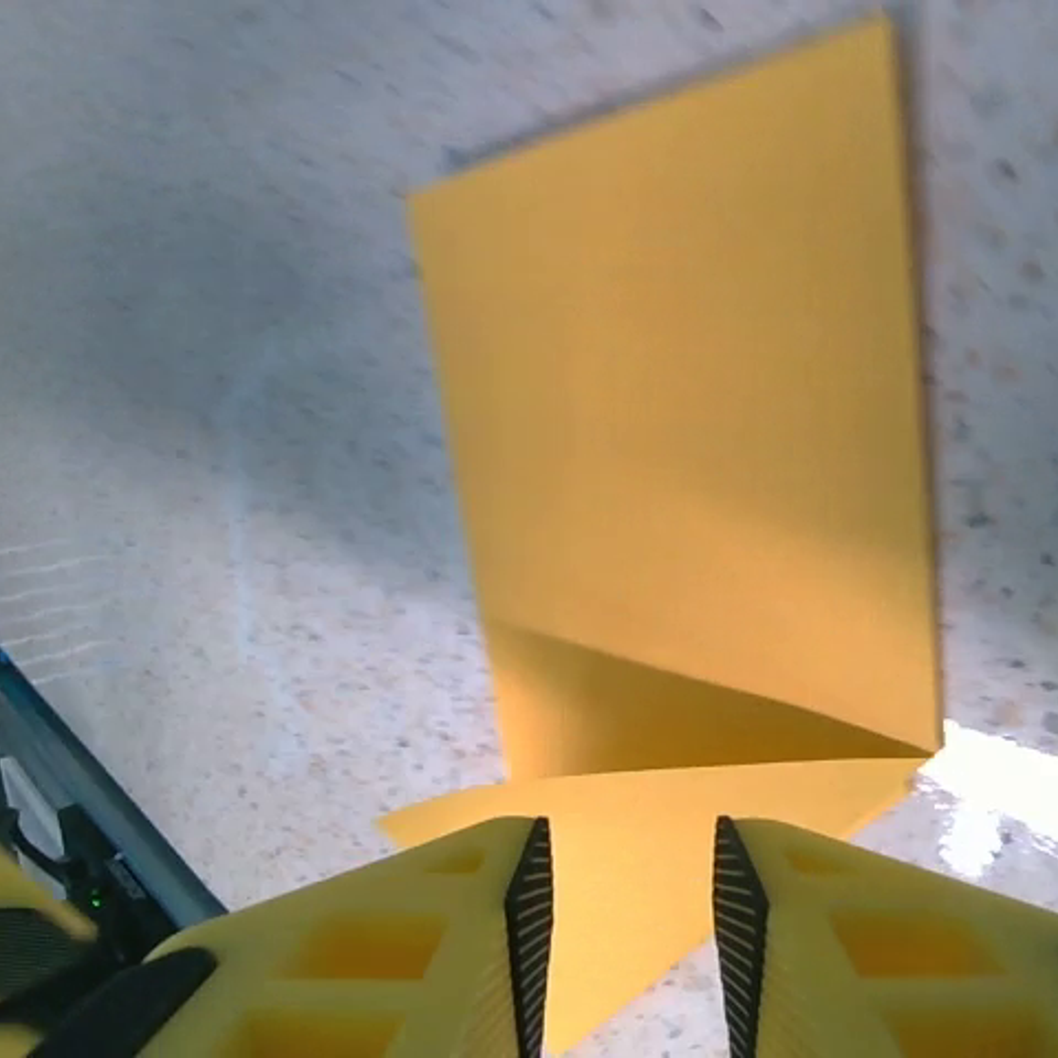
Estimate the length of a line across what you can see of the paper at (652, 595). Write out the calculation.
Actual size ~ 15.7 cm
Edges: (629, 110), (671, 964)
Apparent size = sqrt((671 - 629)**2 + (964 - 110)**2) = 855 px
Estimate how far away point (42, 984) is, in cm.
13.8
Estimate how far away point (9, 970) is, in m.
0.13
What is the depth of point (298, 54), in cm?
20.1
